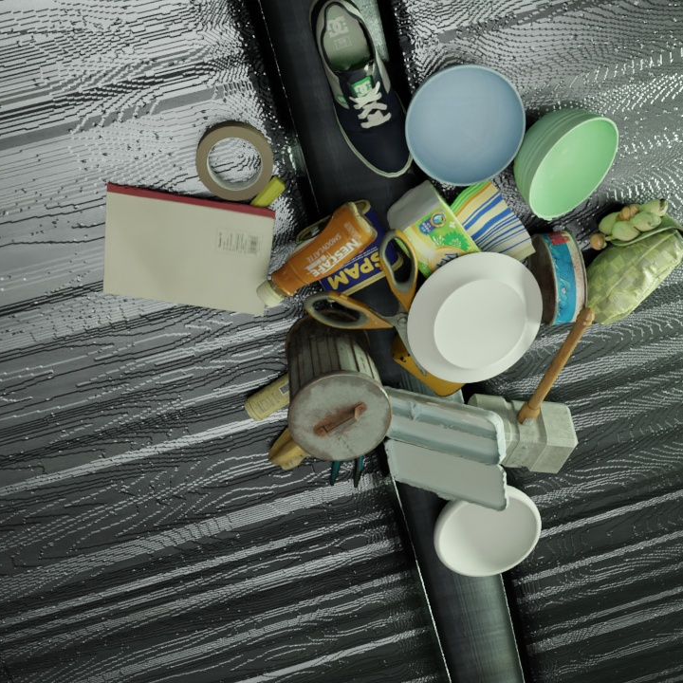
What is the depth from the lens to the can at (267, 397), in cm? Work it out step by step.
Opposite edges: (245, 409), (288, 382)
Real size across the view: about 7.4 cm
Apparent size = sqrt((288 - 245)^2 + (409 - 382)^2) = 51 px
Focal length: about 870 px
Distance from the camera = focal length * real size / apparent size = 870 * 7.4 / 51 = 126.2 cm
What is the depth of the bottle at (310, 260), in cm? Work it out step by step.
Opposite edges: (259, 298), (368, 210)
Real size across the view: about 17.6 cm
Apparent size = sqrt((368 - 259)^2 + (298 - 210)^2) = 140 px
Distance from the camera = focal length * real size / apparent size = 870 * 17.6 / 140 = 109.4 cm
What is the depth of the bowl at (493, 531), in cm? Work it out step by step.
Opposite edges: (434, 531), (541, 531)
Real size across the view: about 17.5 cm
Apparent size = 541 - 434 = 107 px
Distance from the camera = focal length * real size / apparent size = 870 * 17.5 / 107 = 142.3 cm
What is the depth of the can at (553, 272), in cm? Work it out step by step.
Opposite edges: (548, 232), (571, 323)
Real size across the view: about 12.8 cm
Apparent size = sqrt((571 - 548)^2 + (323 - 232)^2) = 94 px
Distance from the camera = focal length * real size / apparent size = 870 * 12.8 / 94 = 118.5 cm
